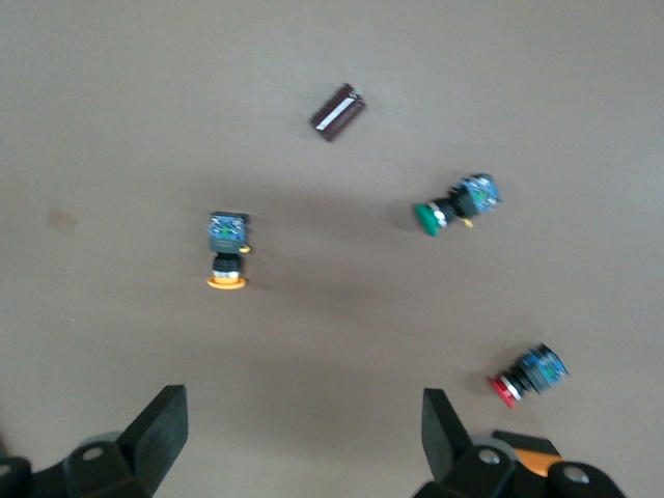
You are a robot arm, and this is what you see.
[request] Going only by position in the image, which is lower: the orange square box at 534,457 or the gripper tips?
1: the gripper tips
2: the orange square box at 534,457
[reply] 2
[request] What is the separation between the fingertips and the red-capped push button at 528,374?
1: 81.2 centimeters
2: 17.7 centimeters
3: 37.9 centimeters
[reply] 3
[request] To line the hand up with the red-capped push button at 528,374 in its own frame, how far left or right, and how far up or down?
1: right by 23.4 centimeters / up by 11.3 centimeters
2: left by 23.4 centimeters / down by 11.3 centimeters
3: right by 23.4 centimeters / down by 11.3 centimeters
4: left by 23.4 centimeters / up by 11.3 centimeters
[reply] 3
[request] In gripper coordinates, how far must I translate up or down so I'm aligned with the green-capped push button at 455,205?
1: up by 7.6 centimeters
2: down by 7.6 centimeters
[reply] 1
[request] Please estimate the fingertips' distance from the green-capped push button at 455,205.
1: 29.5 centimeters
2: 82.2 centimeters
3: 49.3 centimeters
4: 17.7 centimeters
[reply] 1
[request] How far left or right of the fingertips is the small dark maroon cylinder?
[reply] right by 1.7 centimeters
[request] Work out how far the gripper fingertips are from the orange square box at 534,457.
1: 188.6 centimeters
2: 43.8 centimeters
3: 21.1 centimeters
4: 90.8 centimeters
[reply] 2
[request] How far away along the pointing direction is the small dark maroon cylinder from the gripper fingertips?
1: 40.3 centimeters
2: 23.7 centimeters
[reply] 2
